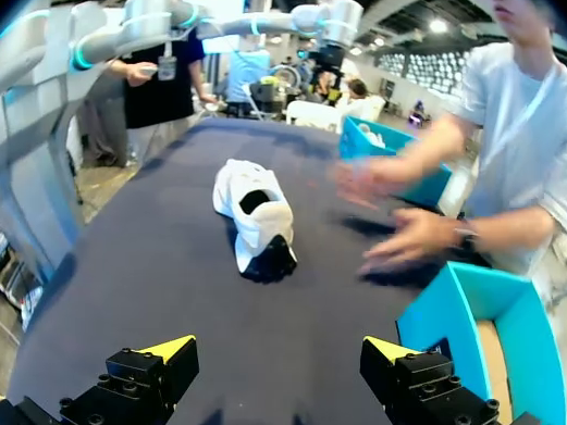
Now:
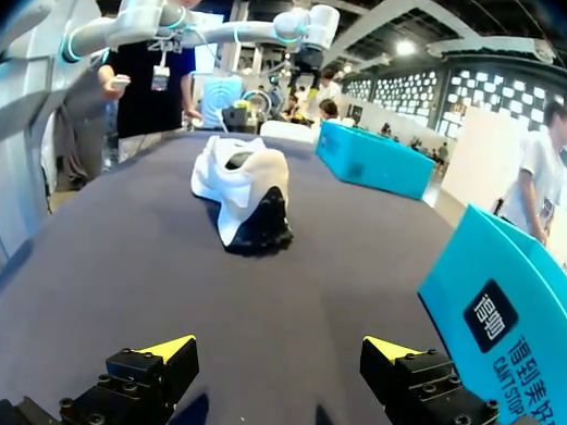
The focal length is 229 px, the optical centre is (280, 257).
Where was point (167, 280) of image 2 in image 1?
[195, 303]
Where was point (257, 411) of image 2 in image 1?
[252, 402]
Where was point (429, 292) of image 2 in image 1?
[403, 323]
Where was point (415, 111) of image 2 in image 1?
[449, 90]
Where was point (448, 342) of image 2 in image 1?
hidden
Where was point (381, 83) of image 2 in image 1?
[414, 58]
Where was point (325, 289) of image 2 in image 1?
[316, 314]
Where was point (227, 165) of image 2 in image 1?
[241, 203]
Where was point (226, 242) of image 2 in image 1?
[241, 269]
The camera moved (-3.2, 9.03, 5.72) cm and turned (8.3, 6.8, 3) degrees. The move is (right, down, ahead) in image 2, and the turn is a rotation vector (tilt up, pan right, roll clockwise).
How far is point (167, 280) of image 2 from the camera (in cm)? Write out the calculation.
Same point in image 1: (195, 303)
Lens distortion: too large to triangulate
Depth ≈ 22.2 cm
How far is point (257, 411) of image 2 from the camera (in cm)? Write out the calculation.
Same point in image 1: (252, 402)
Lens distortion: too large to triangulate
Depth ≈ 14.0 cm
